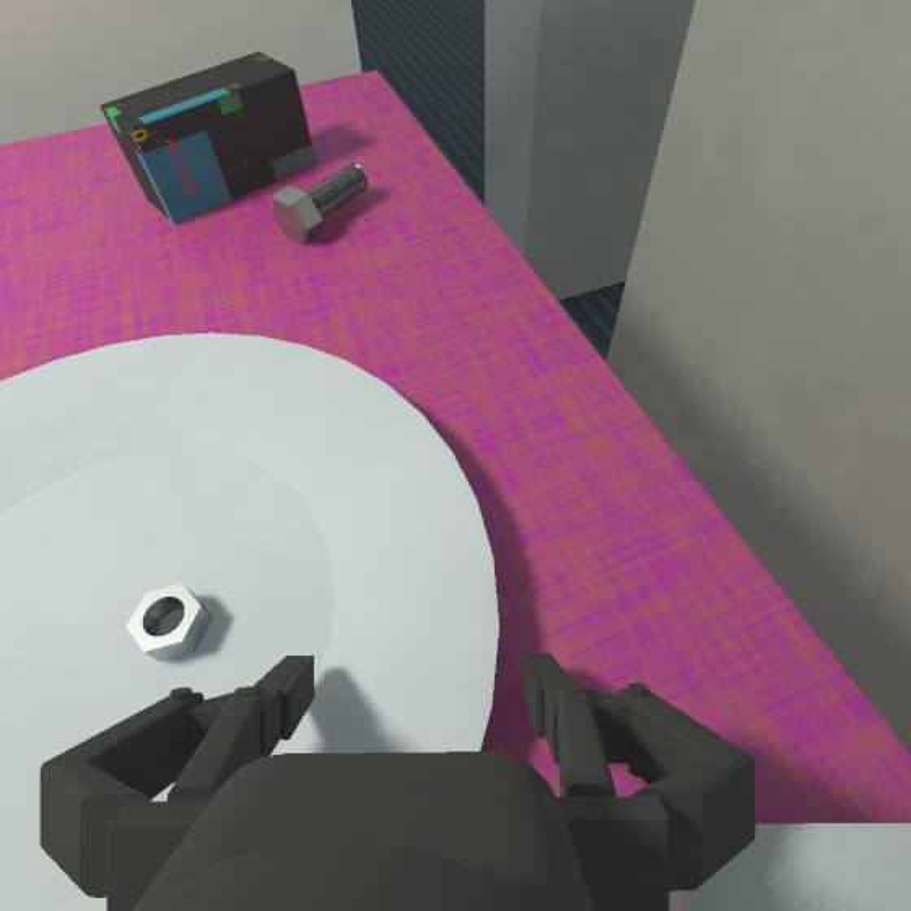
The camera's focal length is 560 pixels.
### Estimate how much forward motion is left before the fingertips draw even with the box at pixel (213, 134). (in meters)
0.144 m

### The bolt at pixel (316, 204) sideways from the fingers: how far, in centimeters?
left by 6.3 cm

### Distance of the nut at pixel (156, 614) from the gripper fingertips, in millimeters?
87 mm

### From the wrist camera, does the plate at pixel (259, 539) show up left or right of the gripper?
left

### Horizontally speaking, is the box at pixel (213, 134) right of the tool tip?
no

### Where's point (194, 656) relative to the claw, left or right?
left

